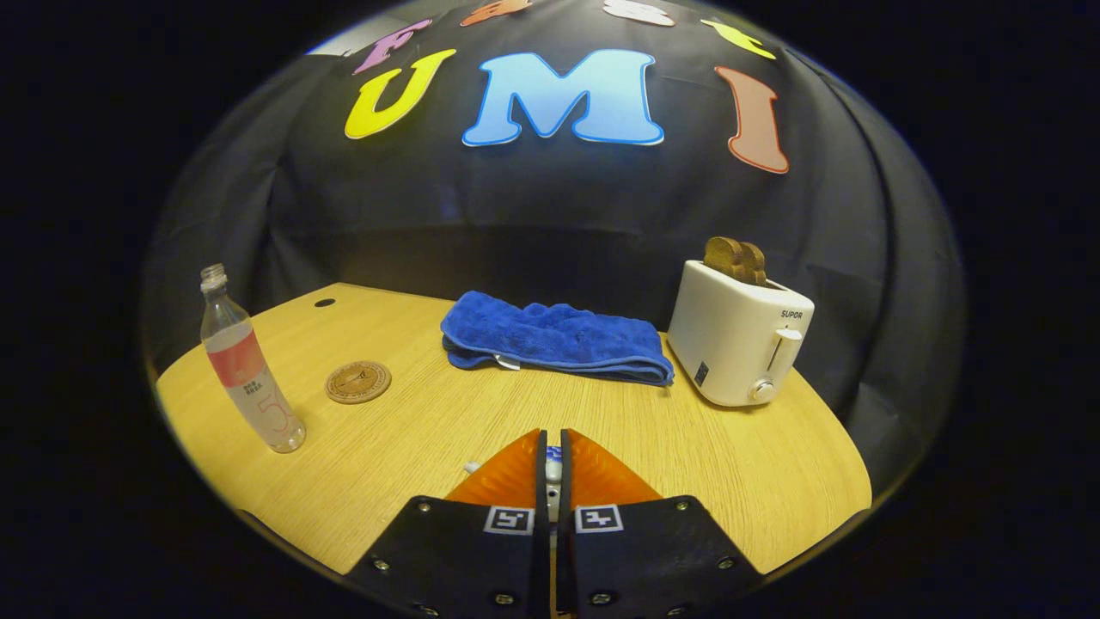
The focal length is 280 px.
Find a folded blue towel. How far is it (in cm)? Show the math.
Location: (554, 337)
Opposite edges: (440, 327), (660, 346)
Size in the image = √((660 − 440)² + (346 − 327)²) = 221 px
True size ≈ 32.1 cm
Depth = focal length × true size / size in the image = 280 × 32.1 / 221 = 40.7 cm
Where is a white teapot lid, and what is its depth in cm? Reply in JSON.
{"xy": [553, 470], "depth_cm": 10.0}
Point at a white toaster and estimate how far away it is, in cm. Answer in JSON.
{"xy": [737, 334], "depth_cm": 24.7}
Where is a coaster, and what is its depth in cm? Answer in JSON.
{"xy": [357, 383], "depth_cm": 27.0}
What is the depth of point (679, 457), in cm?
20.7
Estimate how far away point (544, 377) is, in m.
0.34
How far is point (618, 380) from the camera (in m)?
0.34
